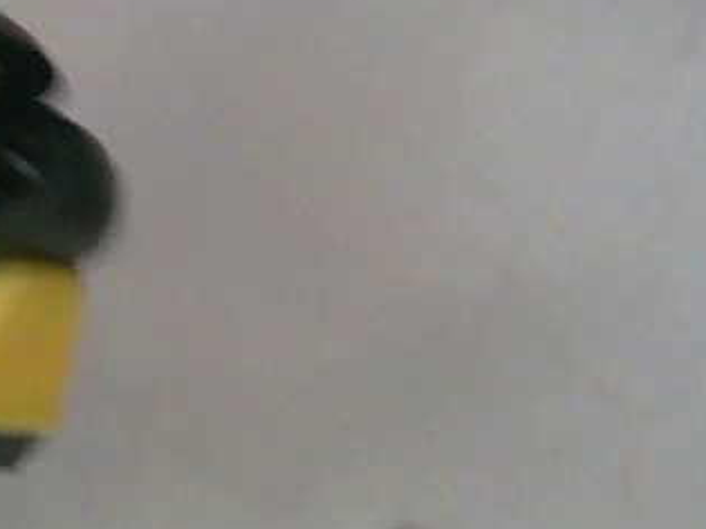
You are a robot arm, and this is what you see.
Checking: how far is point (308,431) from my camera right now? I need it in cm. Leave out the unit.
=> 31.1
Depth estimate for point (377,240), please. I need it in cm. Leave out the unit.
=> 30.4
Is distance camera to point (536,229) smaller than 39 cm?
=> Yes
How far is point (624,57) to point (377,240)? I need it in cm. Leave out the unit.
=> 9.5
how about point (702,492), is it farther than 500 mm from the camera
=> No
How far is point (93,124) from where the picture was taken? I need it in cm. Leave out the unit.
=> 39.6
